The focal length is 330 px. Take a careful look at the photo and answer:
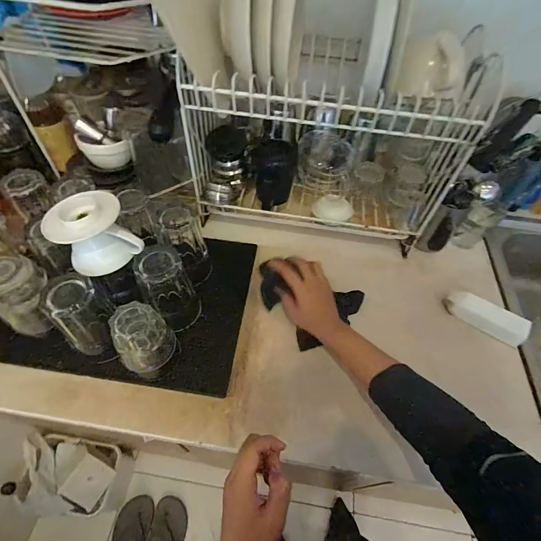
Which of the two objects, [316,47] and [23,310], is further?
[316,47]

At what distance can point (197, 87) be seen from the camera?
0.447 metres

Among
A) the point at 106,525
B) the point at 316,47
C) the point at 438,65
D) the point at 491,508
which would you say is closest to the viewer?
the point at 491,508

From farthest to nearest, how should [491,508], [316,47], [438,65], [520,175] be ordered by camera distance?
[520,175], [316,47], [438,65], [491,508]

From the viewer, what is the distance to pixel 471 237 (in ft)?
2.151

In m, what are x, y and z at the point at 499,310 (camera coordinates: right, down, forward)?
(0.374, 0.065, 0.534)

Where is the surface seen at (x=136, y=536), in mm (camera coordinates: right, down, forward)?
(-423, 838, 1032)

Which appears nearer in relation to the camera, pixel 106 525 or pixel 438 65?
pixel 438 65

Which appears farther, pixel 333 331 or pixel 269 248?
pixel 269 248

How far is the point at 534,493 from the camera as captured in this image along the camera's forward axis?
0.923 feet

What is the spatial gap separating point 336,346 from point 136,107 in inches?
21.23

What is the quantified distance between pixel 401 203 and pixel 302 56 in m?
0.313

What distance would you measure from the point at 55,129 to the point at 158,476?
3.682 feet

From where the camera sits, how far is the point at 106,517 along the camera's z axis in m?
1.050

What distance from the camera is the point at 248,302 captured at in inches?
22.27

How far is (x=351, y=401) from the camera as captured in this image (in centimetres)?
48.7

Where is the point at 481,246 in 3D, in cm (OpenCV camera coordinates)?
(42.8, -4.8, 66.3)

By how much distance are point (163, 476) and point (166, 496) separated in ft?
0.197

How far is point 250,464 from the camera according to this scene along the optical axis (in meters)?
0.329

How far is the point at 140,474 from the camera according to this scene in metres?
1.141

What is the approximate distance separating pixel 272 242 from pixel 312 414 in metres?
0.322

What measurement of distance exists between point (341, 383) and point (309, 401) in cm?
5.7

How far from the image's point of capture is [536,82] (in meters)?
0.711
